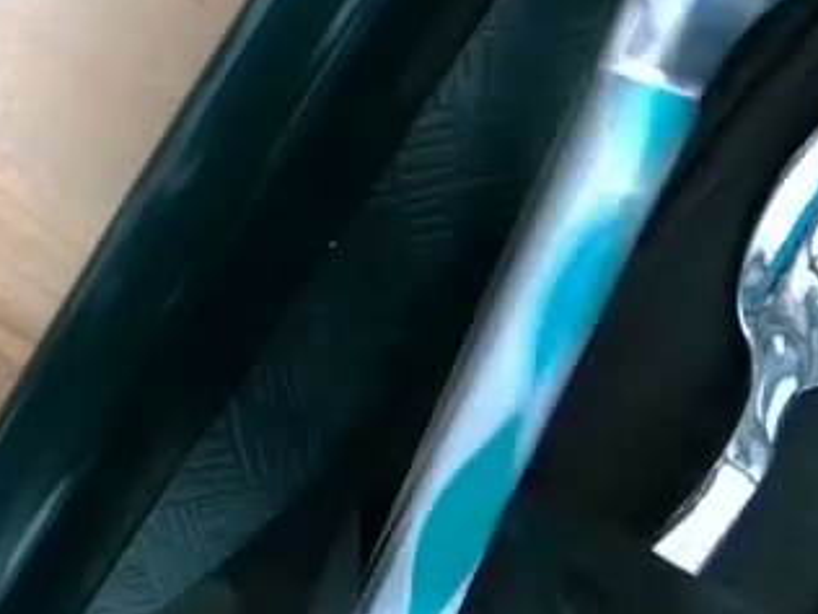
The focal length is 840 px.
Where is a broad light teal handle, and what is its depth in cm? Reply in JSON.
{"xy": [560, 275], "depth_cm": 8.7}
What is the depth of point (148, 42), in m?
0.091
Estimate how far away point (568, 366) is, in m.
0.090
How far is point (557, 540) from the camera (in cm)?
8.3
